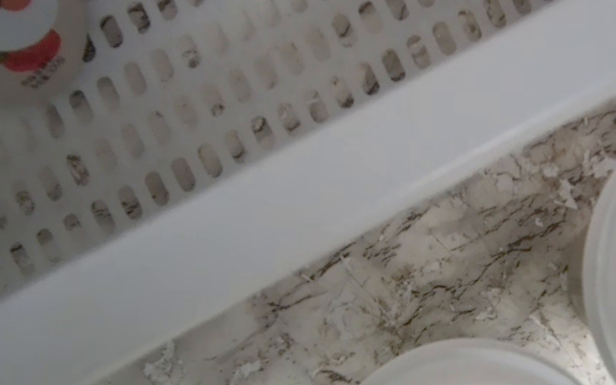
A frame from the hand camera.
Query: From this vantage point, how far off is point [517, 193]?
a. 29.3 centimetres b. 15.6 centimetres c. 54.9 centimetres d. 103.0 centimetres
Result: b
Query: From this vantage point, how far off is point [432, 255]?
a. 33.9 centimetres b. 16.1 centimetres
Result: b
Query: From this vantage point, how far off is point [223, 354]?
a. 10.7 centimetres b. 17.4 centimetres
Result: b
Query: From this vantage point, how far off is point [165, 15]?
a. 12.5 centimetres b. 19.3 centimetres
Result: b
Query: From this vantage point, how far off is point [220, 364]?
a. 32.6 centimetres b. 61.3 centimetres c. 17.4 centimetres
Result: c
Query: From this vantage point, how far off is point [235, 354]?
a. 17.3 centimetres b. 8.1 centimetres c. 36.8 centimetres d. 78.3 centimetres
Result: a
